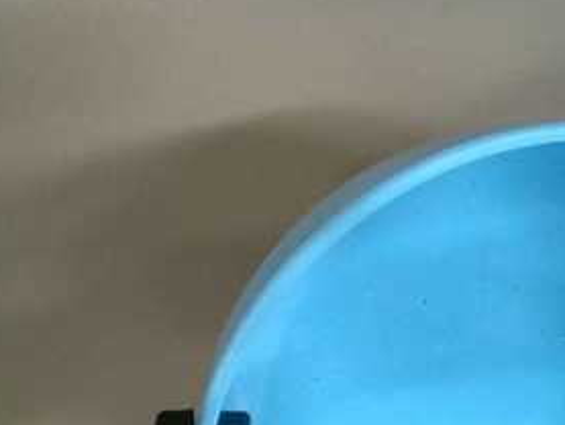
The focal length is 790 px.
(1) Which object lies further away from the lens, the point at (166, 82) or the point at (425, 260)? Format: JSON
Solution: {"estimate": "point at (166, 82)"}
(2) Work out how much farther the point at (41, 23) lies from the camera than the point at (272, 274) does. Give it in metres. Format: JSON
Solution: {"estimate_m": 0.061}
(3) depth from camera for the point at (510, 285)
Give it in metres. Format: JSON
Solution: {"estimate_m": 0.187}
